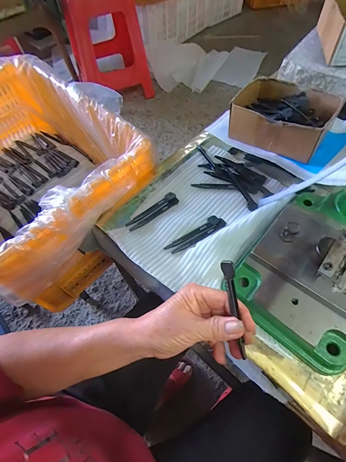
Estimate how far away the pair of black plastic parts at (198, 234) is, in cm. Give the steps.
Opposite edges: (171, 252), (222, 219)
Actual span ≈ 9.5 cm
Span in the image = √((222 - 171)² + (252 - 219)²) = 61 px
Focal length ≈ 260 px
Distance from the camera = focal length × actual span / span in the image = 260 × 9.5 / 61 = 40.5 cm
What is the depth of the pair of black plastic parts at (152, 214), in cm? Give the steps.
Opposite edges: (126, 227), (176, 195)
Actual span ≈ 9.7 cm
Span in the image = √((176 - 126)² + (227 - 195)²) = 59 px
Distance from the camera = focal length × actual span / span in the image = 260 × 9.7 / 59 = 42.7 cm
